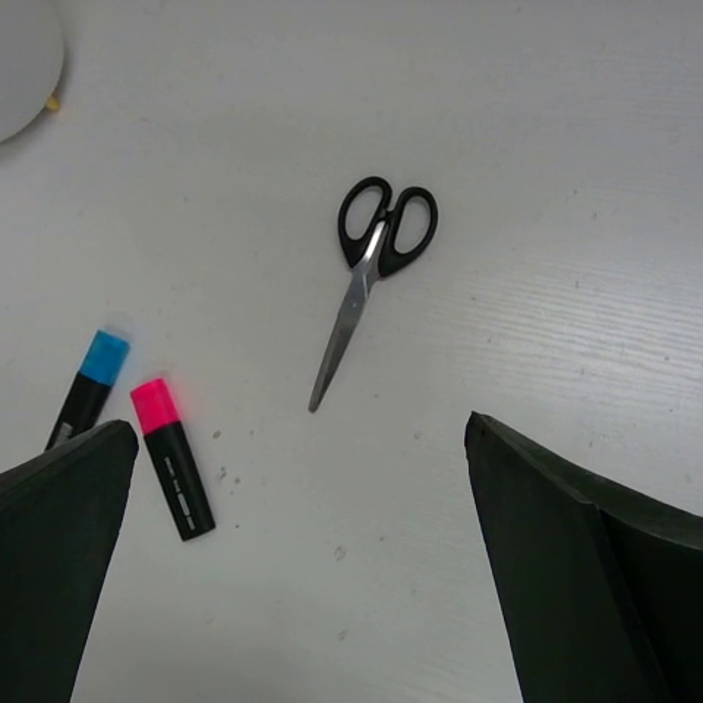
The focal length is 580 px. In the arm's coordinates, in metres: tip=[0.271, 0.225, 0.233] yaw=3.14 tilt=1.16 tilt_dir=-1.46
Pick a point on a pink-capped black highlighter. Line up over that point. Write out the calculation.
Pink-capped black highlighter: at (161, 425)
Spot straight below the gripper: (402, 478)
Error right in the image ≈ -0.151 m
Error up in the image ≈ 0.036 m
Image right, in the arm's axes = (cos(yaw), sin(yaw)) = (cos(3.14), sin(3.14)) = (-1.000, 0.002)
Image up, in the arm's axes = (-sin(yaw), cos(yaw)) = (-0.002, -1.000)
Move = error right × image right + error up × image up = -0.151 × (-1.000, 0.002) + 0.036 × (-0.002, -1.000) = (0.151, -0.036) m
Goal = tip + move = (0.271, 0.225) + (0.151, -0.036) = (0.422, 0.189) m
Distance to move = √(0.151² + (-0.036)²) = 0.155 m
Lined up already (within 0.02 m)? 0.155 ≥ 0.02, so no
